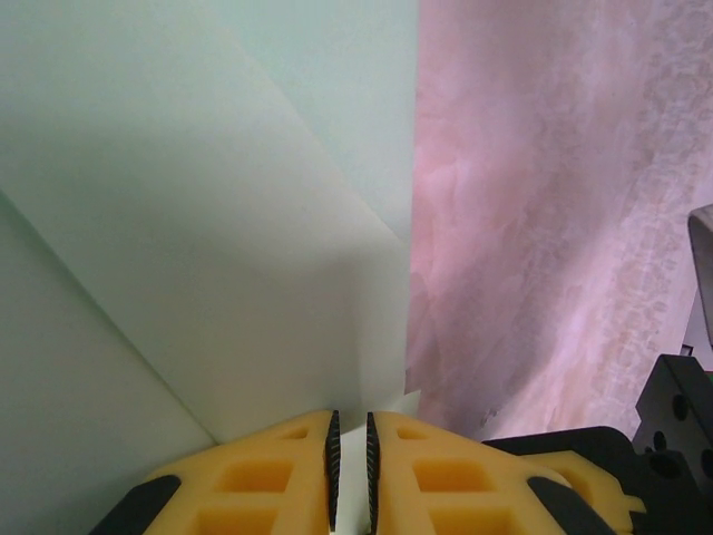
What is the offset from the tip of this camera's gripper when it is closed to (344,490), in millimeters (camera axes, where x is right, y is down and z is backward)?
(-2, 18, -10)

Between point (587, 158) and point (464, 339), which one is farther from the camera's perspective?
point (587, 158)

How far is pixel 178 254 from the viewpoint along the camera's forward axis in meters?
0.063

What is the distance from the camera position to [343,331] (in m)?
0.091

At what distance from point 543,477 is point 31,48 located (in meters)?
0.084

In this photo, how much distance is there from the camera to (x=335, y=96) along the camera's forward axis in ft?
0.249

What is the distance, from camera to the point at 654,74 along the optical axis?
0.194 m

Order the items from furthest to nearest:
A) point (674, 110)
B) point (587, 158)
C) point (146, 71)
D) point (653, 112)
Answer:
point (674, 110)
point (653, 112)
point (587, 158)
point (146, 71)

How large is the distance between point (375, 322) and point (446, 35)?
6.3cm

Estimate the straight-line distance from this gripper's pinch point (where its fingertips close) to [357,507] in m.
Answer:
0.029

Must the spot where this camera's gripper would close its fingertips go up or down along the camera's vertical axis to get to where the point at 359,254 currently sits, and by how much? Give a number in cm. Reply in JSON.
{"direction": "up", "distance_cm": 3.8}

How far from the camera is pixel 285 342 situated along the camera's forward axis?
80 mm

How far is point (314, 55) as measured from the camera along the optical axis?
0.233ft

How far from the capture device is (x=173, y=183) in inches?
2.37

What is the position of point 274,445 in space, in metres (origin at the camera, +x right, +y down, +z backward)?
(-0.013, 0.029, -0.074)

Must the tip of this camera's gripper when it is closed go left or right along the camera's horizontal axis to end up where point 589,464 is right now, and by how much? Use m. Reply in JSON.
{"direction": "right", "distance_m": 0.057}

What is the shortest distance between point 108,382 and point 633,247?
10.34 inches

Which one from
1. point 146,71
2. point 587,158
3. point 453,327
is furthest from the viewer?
point 587,158

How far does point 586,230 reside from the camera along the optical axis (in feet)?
0.592

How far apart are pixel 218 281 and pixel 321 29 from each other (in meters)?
0.044

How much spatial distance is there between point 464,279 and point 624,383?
26.4cm

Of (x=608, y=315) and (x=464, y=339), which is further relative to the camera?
(x=608, y=315)

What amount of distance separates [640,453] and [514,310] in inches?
2.14

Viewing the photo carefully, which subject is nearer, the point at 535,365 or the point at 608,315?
the point at 535,365

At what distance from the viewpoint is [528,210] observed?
139 millimetres

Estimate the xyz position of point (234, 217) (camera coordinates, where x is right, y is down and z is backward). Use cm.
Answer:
(-1.8, -0.8, -6.8)

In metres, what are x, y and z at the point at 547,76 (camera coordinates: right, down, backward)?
(0.058, -0.057, -0.127)
